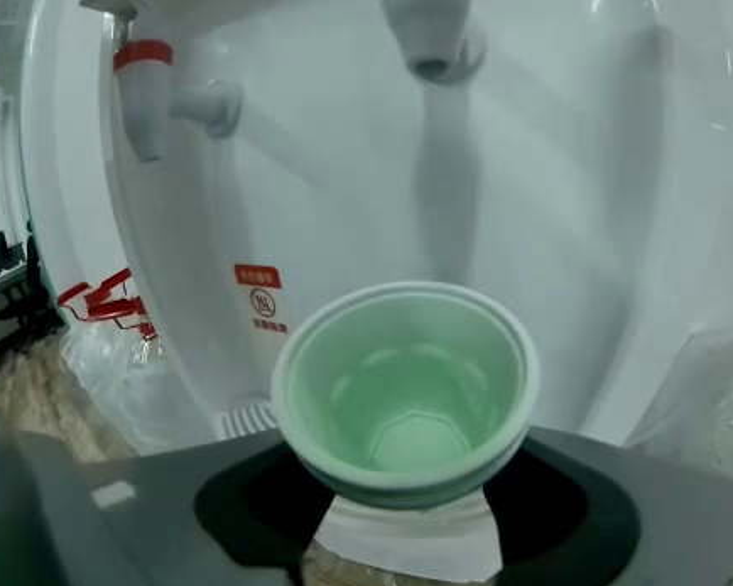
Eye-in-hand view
1. what's the gap in depth from the spot at [526, 249] to the spot at [222, 412]
A rough figure will do. Use a full sentence.
The depth gap between the spot at [526, 249] and the farther spot at [222, 412] is 114 mm.
2. How far is the spot at [375, 218] from where the picture was taken? A rough figure will do. Use a full sentence.
In camera coordinates, the spot at [375, 218] has a depth of 109 mm.
3. Distance, the spot at [595, 223] to the spot at [201, 166]? A rough figure will do. Use a full sentence.
The vector from the spot at [595, 223] to the spot at [201, 166] has a length of 198 mm.
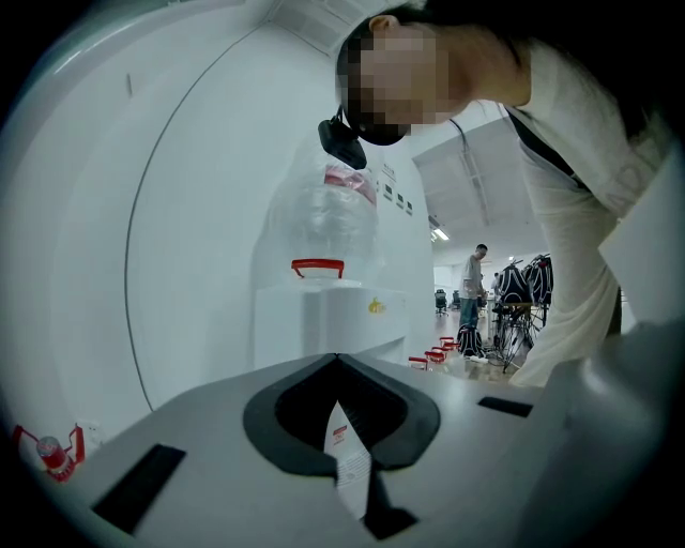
4. what's the gap in depth from the spot at [431, 293] to the spot at [456, 165]
A rough figure will do. Use a full sentence.
The depth gap between the spot at [431, 293] and the farther spot at [456, 165] is 1286 mm.
5. How far is the spot at [322, 262] from where the picture was taken? A rough figure will do. Use a full sentence.
In camera coordinates, the spot at [322, 262] has a depth of 347 mm.
6. Distance, the spot at [238, 348] to the spot at [447, 204]? A rough figure will do. Use a full sentence.
The vector from the spot at [238, 348] to the spot at [447, 204] has a length of 5115 mm.
